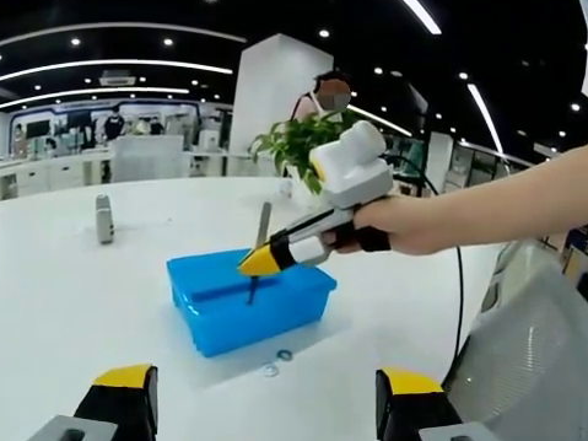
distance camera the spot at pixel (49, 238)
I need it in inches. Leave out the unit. 13.9
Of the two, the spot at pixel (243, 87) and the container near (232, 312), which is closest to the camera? container near (232, 312)
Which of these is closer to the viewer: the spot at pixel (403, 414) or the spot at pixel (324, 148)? spot at pixel (403, 414)
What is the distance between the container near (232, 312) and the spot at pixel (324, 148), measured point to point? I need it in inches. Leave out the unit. 7.0
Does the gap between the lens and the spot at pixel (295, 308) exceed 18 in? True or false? False
